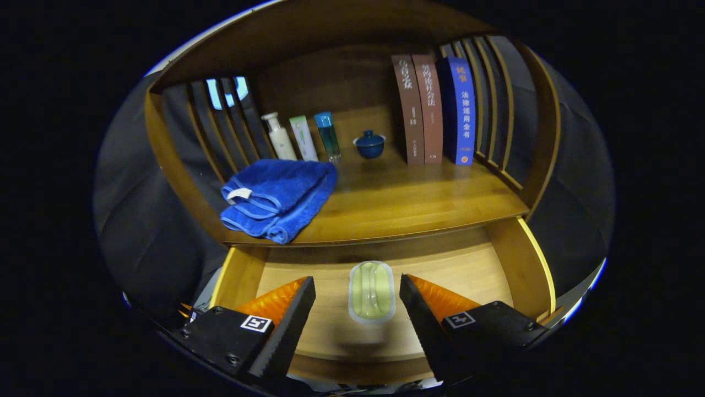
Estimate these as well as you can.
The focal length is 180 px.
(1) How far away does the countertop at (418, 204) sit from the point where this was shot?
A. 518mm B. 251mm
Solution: B
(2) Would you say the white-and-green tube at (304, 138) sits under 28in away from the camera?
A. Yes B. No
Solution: A
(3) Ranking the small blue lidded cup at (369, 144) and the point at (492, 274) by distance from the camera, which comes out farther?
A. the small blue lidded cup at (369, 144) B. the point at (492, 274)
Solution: A
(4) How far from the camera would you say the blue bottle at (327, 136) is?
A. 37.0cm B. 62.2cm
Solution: A
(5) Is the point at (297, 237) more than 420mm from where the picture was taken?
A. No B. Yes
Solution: A
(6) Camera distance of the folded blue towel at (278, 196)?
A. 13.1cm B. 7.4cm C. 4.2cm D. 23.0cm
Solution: D
